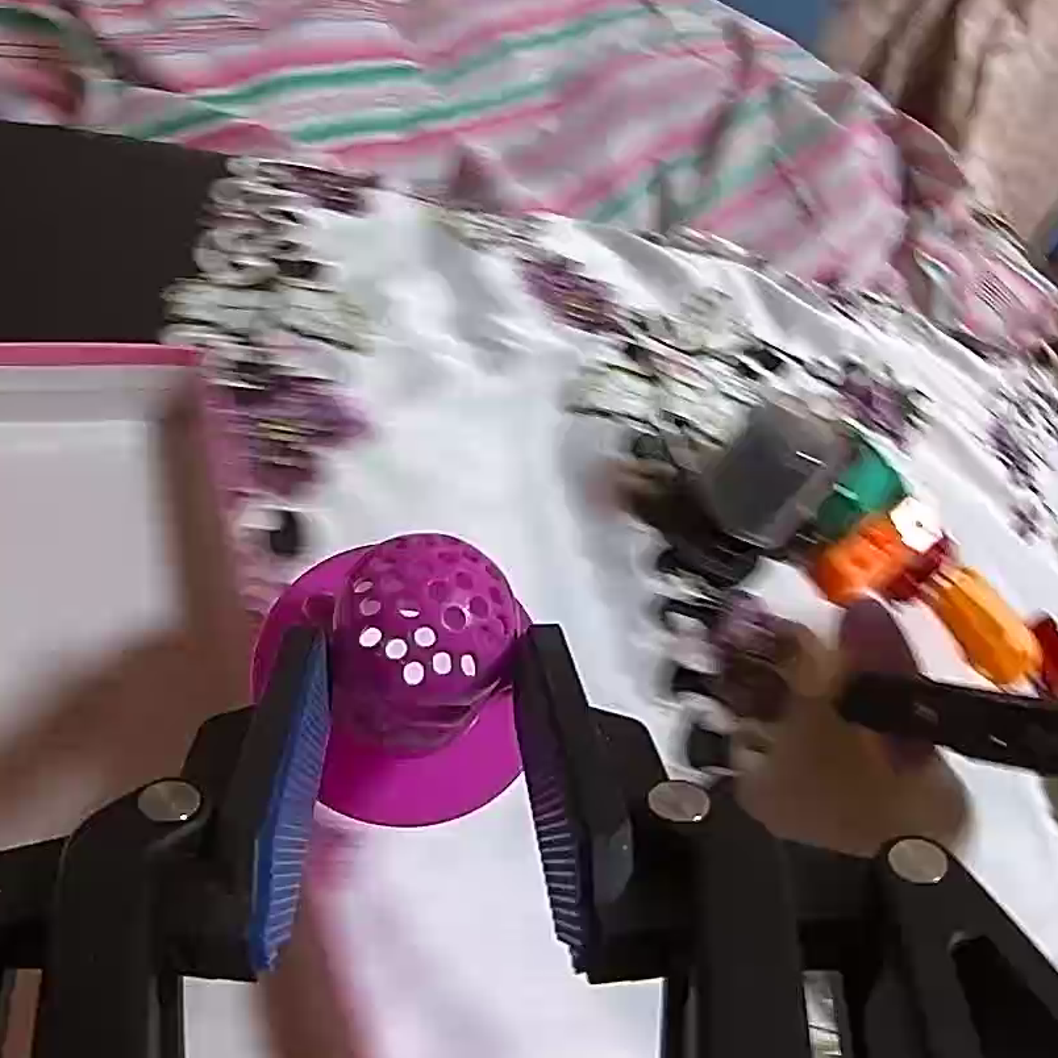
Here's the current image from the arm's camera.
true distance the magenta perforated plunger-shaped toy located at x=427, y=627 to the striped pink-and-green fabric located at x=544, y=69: 647 millimetres
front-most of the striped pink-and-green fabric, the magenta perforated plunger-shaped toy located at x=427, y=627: the magenta perforated plunger-shaped toy
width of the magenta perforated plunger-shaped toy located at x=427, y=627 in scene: 28 millimetres
